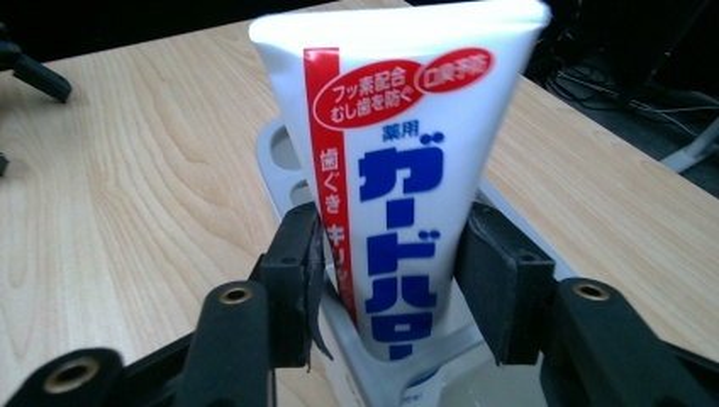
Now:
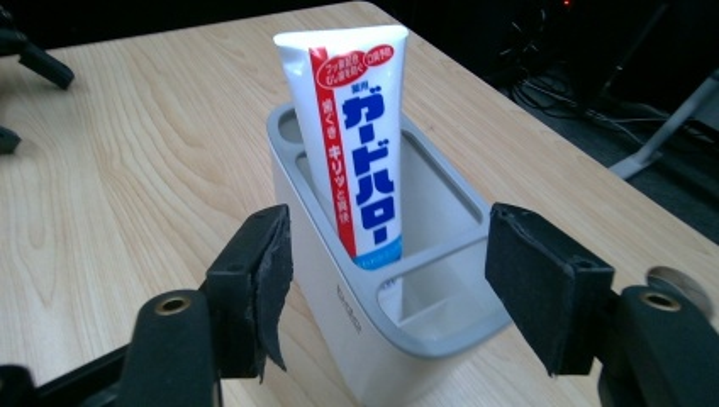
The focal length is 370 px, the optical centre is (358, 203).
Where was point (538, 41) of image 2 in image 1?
[574, 29]
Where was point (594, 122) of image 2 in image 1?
[638, 114]
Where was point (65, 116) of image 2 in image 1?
[61, 132]
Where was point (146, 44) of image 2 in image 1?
[151, 51]
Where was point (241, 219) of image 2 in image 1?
[245, 248]
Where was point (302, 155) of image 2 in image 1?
[301, 185]
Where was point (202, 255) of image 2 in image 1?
[199, 291]
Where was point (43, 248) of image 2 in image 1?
[22, 286]
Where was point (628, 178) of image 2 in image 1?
[679, 174]
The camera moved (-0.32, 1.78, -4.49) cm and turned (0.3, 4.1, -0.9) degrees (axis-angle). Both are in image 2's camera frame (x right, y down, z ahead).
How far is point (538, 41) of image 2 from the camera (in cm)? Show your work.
Match in image 1: (574, 29)
Lens distortion: small
Without the rotation = (574, 29) rotated by (-0.3, -4.1, 0.9) degrees = (542, 41)
Shift in x = 542 - 538 = 4 px, too small to triangulate
Depth ≈ 170.5 cm
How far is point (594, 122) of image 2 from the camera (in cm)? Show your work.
Match in image 1: (638, 114)
Lens distortion: small
Without the rotation = (638, 114) rotated by (-0.3, -4.1, 0.9) degrees = (599, 124)
Shift in x = 599 - 594 = 5 px, too small to triangulate
Depth ≈ 164.6 cm
